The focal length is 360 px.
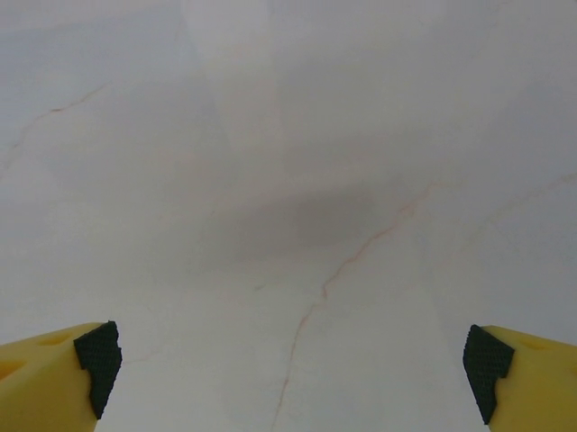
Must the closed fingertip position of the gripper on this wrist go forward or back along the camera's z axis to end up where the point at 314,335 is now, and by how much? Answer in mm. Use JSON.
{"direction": "forward", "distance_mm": 122}

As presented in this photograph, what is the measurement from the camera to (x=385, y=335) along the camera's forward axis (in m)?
0.214

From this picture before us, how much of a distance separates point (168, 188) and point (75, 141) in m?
0.089

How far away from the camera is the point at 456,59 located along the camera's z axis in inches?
11.28

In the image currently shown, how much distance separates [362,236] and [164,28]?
0.252 m

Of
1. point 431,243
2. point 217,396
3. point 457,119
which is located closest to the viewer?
point 217,396

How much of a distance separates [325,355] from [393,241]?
0.278ft

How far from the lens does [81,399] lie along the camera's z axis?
0.079 metres

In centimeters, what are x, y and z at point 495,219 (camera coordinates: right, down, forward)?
(14.1, 0.2, 23.7)

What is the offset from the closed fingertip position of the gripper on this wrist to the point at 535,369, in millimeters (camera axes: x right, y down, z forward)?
(47, -4, -26)

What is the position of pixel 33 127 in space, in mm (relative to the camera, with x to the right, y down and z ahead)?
(-202, -71, 279)

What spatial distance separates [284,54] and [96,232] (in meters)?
0.203

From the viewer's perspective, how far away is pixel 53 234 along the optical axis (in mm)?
246

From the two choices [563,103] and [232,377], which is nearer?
[232,377]

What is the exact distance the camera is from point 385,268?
0.228 metres

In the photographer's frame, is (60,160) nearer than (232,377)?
No

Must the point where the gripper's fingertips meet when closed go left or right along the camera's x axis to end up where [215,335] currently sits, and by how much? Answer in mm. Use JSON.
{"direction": "left", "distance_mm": 45}

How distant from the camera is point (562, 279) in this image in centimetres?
22.1

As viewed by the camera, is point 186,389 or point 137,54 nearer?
point 186,389

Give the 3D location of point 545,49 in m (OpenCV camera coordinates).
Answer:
(0.212, -0.136, 0.287)

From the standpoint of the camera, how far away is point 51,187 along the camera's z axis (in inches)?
10.21

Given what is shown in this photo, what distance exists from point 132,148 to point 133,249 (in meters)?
0.080

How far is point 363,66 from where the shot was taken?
288 mm

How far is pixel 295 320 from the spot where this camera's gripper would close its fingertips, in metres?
0.129

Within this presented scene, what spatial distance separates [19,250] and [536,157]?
14.62 inches

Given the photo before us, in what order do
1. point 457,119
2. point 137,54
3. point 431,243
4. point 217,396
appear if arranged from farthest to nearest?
1. point 137,54
2. point 457,119
3. point 431,243
4. point 217,396

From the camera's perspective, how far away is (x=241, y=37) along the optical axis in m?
0.304
